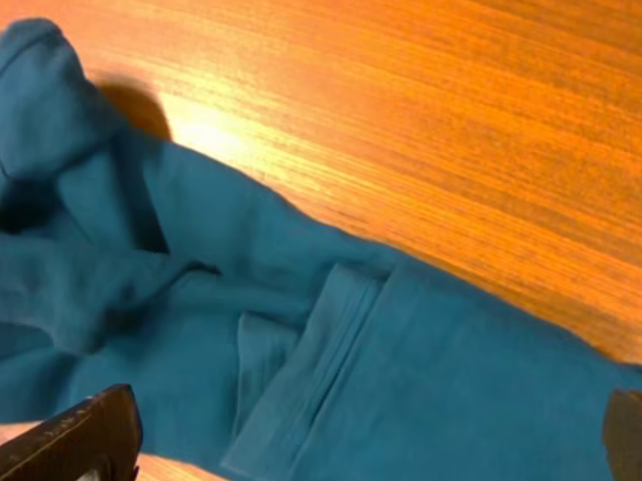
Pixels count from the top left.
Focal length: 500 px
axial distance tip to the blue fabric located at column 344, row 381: 14.8 centimeters.
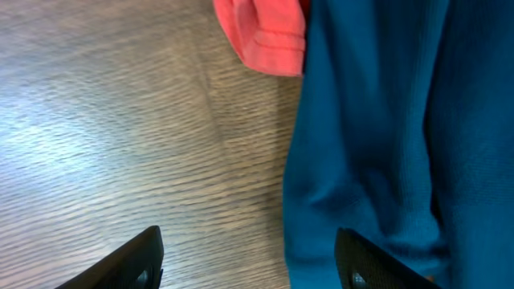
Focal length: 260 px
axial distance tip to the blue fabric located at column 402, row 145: 3.0 centimeters.
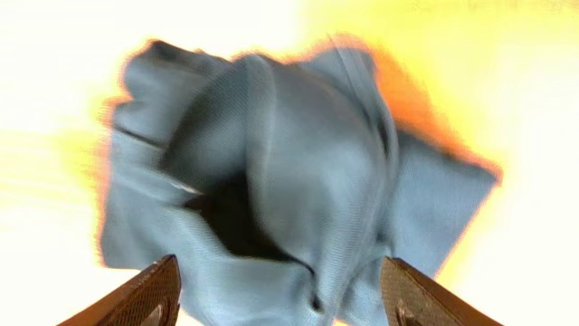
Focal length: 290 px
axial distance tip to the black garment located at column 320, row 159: 7.9 centimeters.
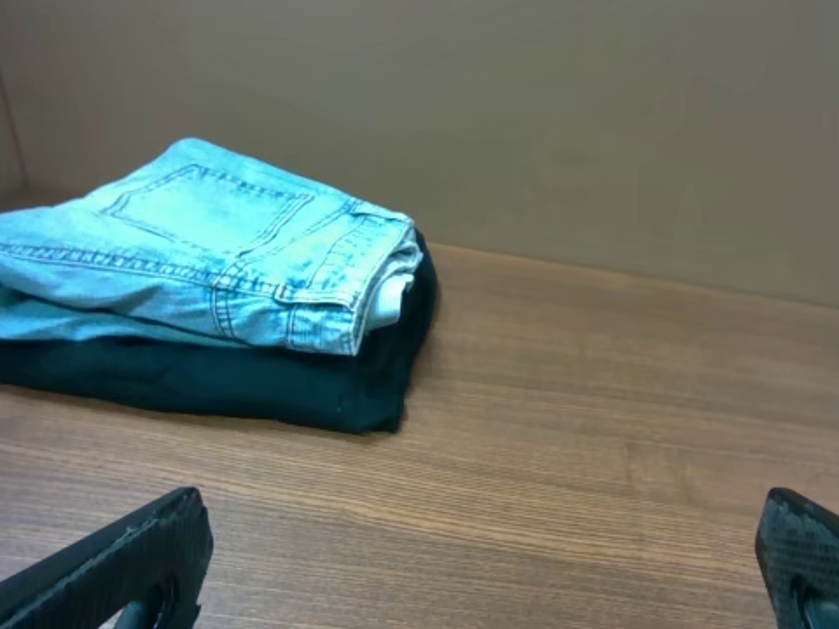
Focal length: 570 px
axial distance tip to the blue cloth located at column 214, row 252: 28.2 centimeters.
